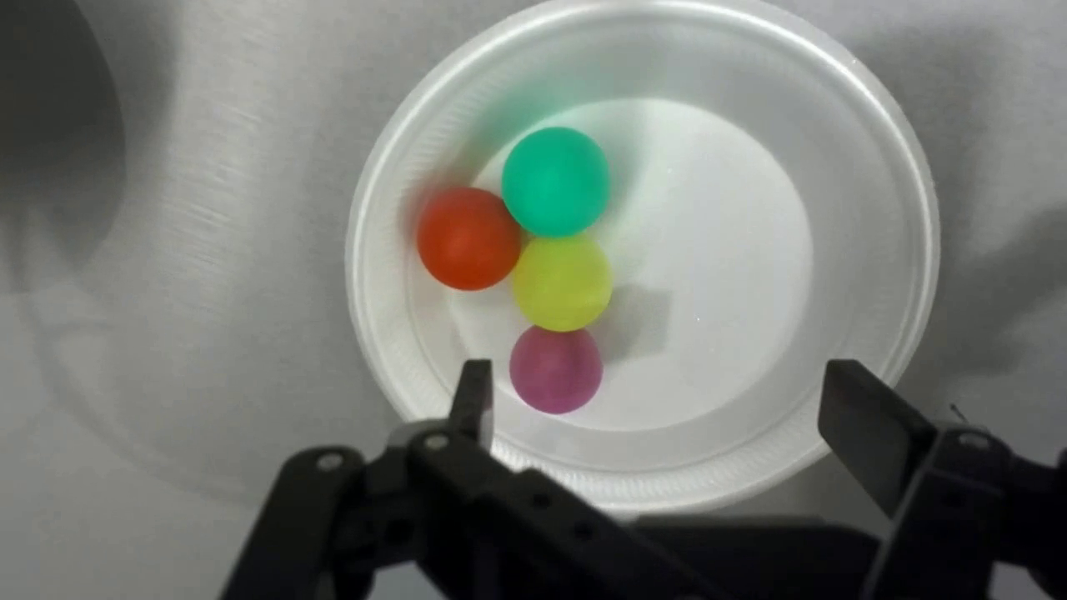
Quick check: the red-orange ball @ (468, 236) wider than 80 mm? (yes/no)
No.
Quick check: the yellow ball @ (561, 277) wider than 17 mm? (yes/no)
Yes.
